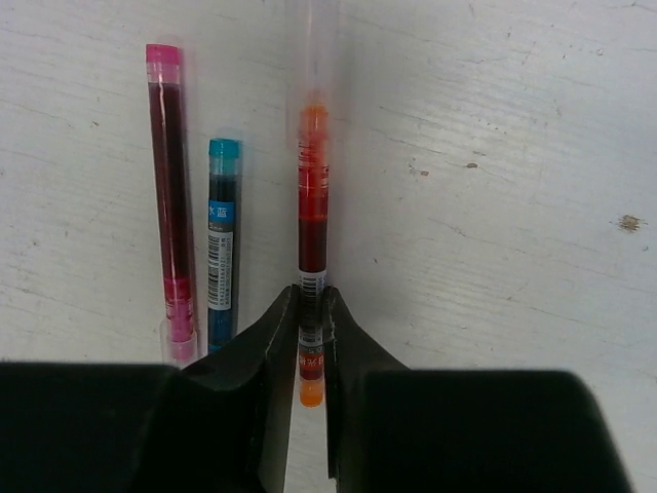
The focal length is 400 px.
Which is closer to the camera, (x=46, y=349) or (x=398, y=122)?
(x=398, y=122)

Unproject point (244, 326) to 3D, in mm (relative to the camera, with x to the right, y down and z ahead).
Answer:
(-33, 29, 157)

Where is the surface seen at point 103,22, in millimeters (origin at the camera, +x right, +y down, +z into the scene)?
(-70, -71, 123)

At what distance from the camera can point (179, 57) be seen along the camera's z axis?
124 mm

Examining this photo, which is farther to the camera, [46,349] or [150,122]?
[46,349]

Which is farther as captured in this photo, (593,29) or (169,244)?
(169,244)

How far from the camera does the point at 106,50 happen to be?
12.6 cm

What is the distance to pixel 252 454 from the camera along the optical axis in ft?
0.21

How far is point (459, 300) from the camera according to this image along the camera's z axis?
0.14 metres

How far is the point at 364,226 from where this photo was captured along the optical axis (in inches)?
5.46

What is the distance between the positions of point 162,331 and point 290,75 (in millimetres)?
109

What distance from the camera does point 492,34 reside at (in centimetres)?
11.5

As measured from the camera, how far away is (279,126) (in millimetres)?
129

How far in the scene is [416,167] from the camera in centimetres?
13.0

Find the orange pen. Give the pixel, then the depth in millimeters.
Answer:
(313,185), 127 millimeters

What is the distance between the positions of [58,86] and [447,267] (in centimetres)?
14.4

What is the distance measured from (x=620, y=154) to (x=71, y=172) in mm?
183

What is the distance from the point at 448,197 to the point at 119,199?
0.378 feet
